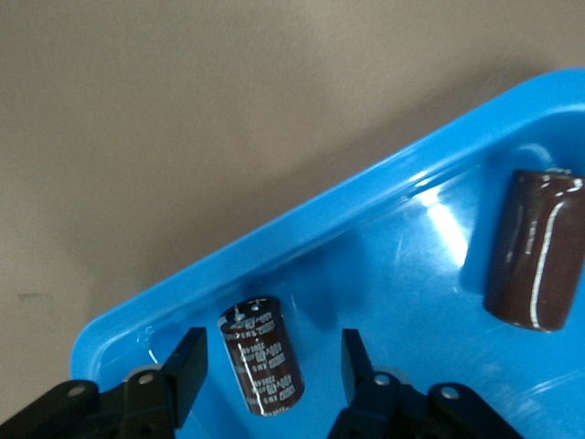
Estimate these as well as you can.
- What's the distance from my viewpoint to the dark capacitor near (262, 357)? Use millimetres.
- Maybe 153 mm.
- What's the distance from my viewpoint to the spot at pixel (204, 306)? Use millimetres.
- Maybe 169 mm.
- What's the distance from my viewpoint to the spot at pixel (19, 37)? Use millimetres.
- Maybe 161 mm.
